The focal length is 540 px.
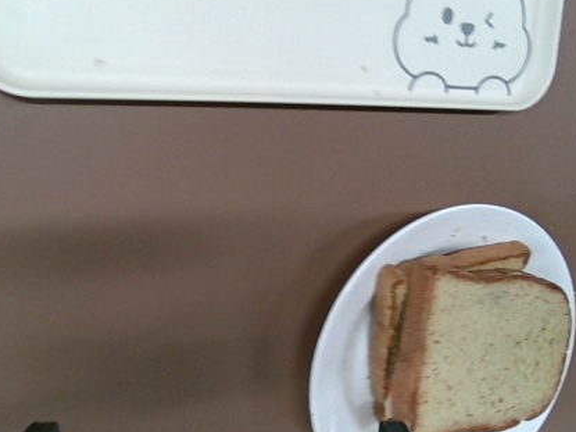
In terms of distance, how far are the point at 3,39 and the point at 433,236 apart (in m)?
0.274

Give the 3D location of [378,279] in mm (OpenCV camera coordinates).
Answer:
(58, 41, 350)

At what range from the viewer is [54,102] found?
27.6cm

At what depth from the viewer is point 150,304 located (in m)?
0.315

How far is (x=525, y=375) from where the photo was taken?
1.218 ft

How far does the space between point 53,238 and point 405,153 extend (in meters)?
0.231

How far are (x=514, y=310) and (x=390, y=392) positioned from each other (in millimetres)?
96

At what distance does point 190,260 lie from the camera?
0.321 meters

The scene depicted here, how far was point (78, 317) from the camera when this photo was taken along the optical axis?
0.299 m

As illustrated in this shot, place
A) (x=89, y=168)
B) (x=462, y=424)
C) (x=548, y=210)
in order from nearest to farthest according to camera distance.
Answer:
1. (x=89, y=168)
2. (x=462, y=424)
3. (x=548, y=210)

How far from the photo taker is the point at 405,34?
13.84 inches

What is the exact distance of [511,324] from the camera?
0.357 metres

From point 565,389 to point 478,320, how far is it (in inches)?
7.98

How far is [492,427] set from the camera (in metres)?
0.362

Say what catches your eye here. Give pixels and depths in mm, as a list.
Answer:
- plate (346,377): 367 mm

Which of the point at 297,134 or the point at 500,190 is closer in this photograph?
the point at 297,134

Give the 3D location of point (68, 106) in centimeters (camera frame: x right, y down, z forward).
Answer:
(-11.6, -5.8, 27.9)

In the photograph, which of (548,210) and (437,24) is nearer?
(437,24)
